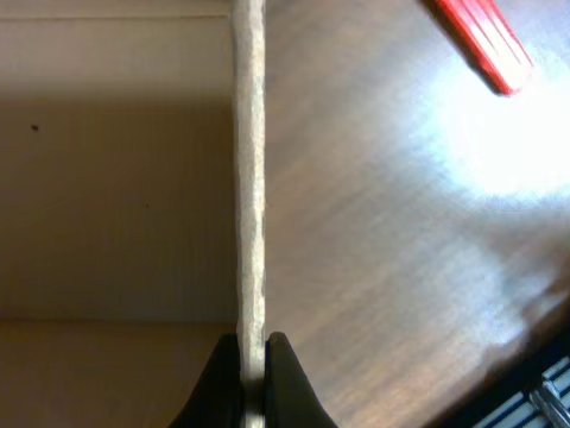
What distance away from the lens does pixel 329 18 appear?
0.792ft

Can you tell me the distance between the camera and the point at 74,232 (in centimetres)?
15.9

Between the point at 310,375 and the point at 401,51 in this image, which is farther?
the point at 310,375

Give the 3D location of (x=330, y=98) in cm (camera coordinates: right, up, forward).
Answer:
(2.9, 7.5, 25.4)

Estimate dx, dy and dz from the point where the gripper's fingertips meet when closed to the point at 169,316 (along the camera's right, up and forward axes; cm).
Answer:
(-4.5, -1.2, 7.6)

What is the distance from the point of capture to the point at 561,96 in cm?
28.6

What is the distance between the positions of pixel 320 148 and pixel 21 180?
17.4 cm

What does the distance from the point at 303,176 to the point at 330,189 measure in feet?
0.07

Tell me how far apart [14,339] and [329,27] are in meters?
0.24

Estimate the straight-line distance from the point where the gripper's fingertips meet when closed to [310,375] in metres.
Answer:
0.23

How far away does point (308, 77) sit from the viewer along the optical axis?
0.813 ft

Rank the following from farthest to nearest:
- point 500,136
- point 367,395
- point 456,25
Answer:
1. point 367,395
2. point 500,136
3. point 456,25

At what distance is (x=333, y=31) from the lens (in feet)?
0.80

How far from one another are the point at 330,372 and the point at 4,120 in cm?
27.3

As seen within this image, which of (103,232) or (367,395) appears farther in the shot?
(367,395)

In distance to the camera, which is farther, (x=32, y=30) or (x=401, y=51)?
(x=401, y=51)

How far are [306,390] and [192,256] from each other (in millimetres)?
109

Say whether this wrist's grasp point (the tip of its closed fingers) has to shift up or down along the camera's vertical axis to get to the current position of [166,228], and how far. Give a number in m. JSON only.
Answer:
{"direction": "up", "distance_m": 0.028}

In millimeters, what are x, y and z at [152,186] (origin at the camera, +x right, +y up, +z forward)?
(-55, 12, 157)

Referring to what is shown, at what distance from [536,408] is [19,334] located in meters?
0.38

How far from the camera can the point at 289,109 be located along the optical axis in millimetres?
250

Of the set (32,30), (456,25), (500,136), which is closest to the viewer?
(32,30)

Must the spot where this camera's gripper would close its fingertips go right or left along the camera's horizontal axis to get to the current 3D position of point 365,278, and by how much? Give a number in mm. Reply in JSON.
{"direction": "right", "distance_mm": 67}

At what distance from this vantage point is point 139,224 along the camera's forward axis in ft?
0.53

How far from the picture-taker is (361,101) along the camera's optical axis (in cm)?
25.8

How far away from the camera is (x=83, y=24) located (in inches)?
5.52

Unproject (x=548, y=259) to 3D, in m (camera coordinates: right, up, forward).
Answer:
(0.209, -0.036, 0.319)
